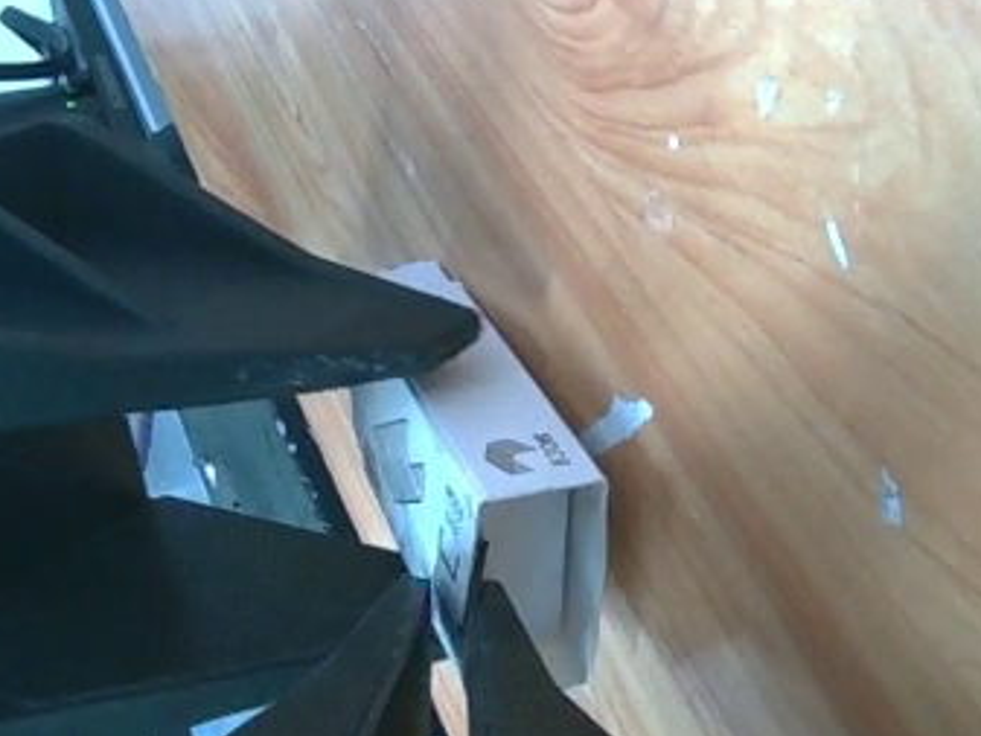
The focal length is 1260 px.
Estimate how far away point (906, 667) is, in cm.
10.4
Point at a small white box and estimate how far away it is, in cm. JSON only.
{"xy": [478, 469], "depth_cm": 14.0}
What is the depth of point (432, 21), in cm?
16.7
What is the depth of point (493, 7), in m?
0.149
